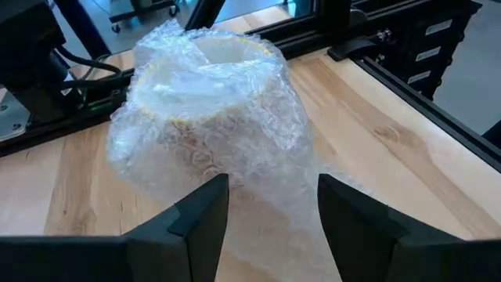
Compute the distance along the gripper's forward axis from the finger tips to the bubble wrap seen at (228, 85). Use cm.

4.6 centimetres or so.

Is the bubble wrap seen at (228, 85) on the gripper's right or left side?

I'm going with left.

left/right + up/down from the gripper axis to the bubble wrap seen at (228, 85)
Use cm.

You'd move 2.3 centimetres left and 3.8 centimetres up.

